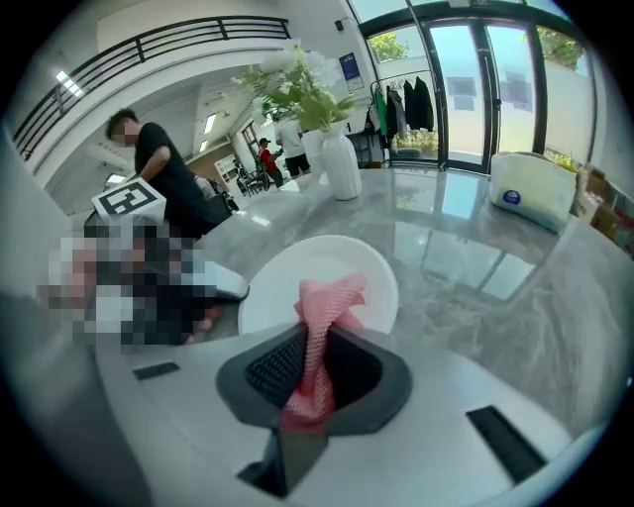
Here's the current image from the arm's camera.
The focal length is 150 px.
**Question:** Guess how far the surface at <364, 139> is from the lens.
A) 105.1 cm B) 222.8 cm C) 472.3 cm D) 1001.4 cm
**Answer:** B

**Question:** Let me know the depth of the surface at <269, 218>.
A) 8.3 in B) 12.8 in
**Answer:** B

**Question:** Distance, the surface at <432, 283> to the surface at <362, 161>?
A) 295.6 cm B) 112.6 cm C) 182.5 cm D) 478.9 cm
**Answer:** A

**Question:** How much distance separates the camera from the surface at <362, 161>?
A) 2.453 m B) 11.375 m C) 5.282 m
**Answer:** A

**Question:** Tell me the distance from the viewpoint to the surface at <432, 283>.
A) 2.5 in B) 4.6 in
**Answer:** B

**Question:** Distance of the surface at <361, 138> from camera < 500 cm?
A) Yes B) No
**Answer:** A

